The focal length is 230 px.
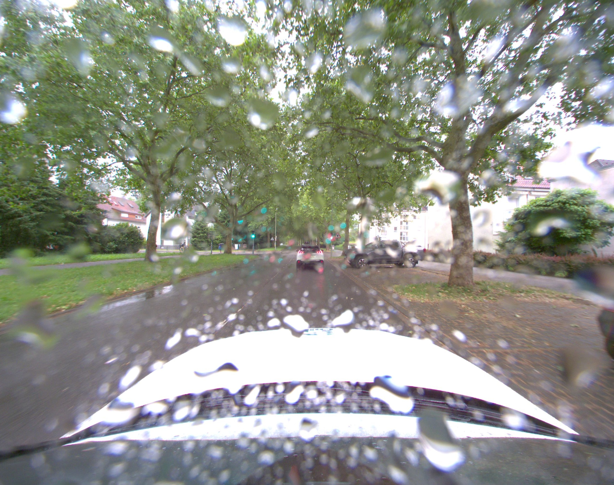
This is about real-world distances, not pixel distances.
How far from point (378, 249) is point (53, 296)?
14.2 metres

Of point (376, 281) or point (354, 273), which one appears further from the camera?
point (354, 273)

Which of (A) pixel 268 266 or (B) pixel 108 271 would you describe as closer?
(B) pixel 108 271

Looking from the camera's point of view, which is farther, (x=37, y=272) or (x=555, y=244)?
(x=555, y=244)

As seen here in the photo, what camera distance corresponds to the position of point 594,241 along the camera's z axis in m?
11.3

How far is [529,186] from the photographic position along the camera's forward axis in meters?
21.1

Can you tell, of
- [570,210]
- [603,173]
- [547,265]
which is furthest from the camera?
[603,173]

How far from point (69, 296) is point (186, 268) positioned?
20.0 feet

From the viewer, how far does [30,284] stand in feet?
23.7

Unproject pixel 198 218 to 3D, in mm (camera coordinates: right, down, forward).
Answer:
(-24128, -4806, 49210)

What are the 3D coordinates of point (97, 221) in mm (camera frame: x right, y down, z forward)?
(-24751, -2260, 26524)

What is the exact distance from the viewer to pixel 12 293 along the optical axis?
584 centimetres

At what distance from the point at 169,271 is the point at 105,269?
2.98 m

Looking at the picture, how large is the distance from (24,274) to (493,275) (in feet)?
62.9

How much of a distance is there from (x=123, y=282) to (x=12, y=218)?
21074 millimetres

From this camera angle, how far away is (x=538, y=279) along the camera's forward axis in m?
9.30

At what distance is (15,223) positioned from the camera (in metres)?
18.6

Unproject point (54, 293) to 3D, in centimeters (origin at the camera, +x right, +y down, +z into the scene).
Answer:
(-692, 138, 618)

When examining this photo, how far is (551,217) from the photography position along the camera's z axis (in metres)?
11.9

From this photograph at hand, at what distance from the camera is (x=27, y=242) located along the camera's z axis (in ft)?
65.4

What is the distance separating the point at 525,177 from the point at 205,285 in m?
14.2

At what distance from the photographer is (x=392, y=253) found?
48.7ft

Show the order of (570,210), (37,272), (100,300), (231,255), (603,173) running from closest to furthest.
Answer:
1. (100,300)
2. (37,272)
3. (570,210)
4. (603,173)
5. (231,255)
